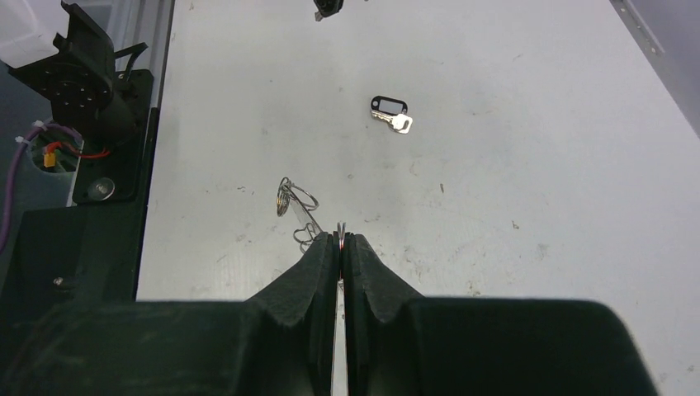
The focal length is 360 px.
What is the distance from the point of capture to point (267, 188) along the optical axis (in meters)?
0.425

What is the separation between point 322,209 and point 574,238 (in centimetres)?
28.9

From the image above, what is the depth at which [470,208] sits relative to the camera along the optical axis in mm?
417

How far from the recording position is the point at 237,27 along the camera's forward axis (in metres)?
0.543

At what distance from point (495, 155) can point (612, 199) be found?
0.144 meters

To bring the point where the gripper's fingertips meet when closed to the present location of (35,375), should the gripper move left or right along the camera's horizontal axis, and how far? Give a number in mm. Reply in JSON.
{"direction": "left", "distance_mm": 23}

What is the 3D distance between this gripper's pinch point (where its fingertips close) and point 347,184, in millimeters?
282

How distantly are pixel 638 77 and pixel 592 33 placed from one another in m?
0.098

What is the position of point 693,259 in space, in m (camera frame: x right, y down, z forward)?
(0.385, 0.069, 0.394)

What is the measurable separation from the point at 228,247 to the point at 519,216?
1.091 feet

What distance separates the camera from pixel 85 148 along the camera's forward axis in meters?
0.430

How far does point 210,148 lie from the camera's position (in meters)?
0.448

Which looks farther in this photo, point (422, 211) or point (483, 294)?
point (422, 211)

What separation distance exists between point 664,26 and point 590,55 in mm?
130

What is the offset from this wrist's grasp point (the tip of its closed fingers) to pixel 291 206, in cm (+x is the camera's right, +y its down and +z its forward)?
(-6.1, -0.8, 26.6)

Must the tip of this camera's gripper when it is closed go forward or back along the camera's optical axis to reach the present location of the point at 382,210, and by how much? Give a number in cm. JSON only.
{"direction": "forward", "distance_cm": 26.5}

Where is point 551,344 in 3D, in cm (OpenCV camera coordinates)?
(1.8, 1.3, 3.1)

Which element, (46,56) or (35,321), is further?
(35,321)

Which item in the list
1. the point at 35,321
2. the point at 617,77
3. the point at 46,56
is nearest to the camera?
the point at 46,56

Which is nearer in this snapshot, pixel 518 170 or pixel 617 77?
pixel 518 170

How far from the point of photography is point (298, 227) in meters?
0.404

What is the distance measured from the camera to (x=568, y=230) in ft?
1.334

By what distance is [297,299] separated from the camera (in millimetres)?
78

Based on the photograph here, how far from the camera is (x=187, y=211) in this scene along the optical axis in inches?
16.17

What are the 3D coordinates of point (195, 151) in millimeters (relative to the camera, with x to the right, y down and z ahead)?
(-190, -58, 447)

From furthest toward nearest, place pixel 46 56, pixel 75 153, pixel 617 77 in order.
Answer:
pixel 617 77 → pixel 75 153 → pixel 46 56

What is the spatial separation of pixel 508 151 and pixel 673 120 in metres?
0.241
